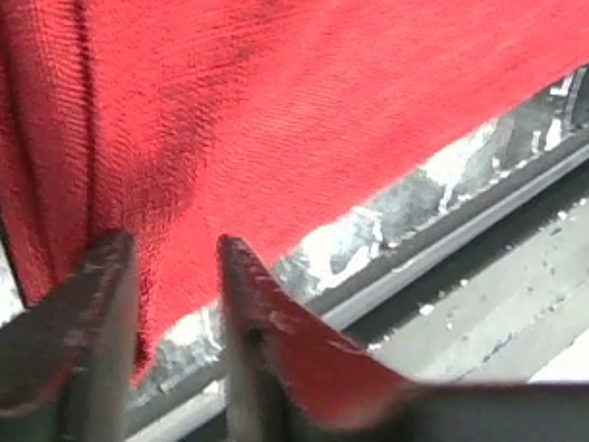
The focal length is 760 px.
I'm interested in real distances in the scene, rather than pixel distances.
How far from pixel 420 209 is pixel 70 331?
0.168 meters

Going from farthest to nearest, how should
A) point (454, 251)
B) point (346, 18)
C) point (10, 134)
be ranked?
point (454, 251) → point (346, 18) → point (10, 134)

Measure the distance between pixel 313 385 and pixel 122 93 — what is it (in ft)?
0.243

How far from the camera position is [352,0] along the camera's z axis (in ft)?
0.541

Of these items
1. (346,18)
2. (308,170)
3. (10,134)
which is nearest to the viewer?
(10,134)

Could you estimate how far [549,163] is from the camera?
31.0 centimetres

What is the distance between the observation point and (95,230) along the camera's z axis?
0.473 feet

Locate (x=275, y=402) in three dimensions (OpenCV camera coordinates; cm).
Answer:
(-0.2, 2.0, 8.6)

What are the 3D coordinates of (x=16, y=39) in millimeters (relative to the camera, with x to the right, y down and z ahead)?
(-44, -28, 112)

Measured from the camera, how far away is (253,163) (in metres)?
0.171

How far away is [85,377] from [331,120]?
11.1 cm

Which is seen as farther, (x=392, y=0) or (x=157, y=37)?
(x=392, y=0)

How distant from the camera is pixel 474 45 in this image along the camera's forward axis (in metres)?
0.212

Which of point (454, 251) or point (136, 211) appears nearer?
point (136, 211)

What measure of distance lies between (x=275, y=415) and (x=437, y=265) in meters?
0.216

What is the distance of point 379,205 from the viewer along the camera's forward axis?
0.226m

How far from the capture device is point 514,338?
0.363 meters

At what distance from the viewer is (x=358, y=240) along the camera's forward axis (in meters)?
0.228

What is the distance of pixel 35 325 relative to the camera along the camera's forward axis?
0.093m

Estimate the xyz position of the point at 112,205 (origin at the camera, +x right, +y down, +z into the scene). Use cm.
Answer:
(-3.6, -0.3, 14.5)

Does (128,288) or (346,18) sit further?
(346,18)
